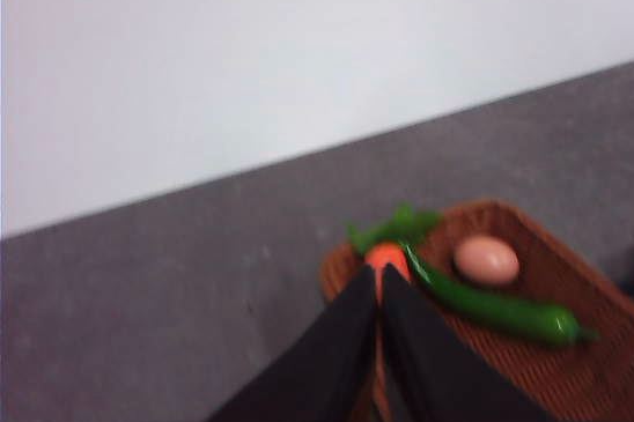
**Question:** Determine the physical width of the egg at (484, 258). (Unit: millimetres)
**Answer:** 58 mm

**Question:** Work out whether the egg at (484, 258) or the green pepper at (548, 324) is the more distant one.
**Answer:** the egg

